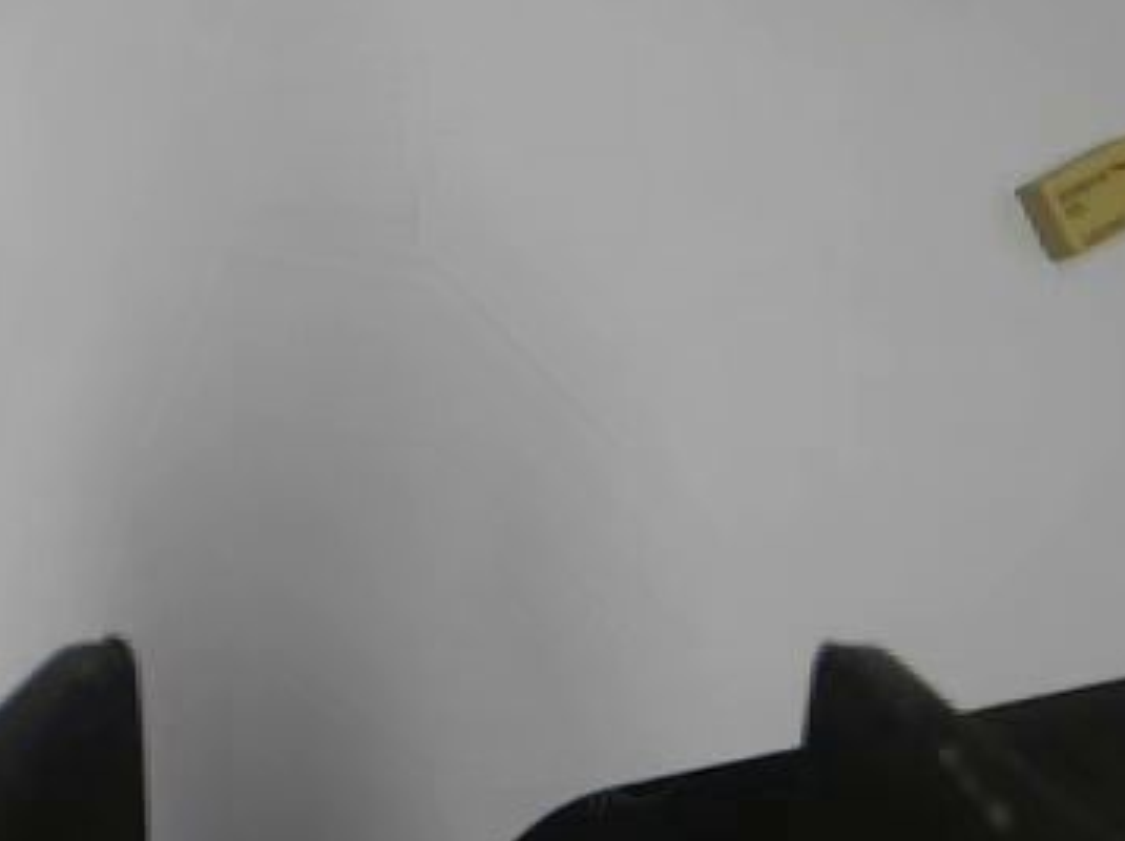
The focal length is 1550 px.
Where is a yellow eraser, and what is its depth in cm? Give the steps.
Pixel: (1110, 190)
Endpoints: (1074, 159), (1115, 234)
Span in the image = √((1115 - 1074)² + (234 - 159)²) = 85 px
True span ≈ 2.2 cm
Distance = focal length · true span / span in the image = 1550 · 2.2 / 85 = 40.1 cm
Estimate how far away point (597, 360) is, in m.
0.377
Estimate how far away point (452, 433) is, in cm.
36.9
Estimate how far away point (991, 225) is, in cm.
39.9
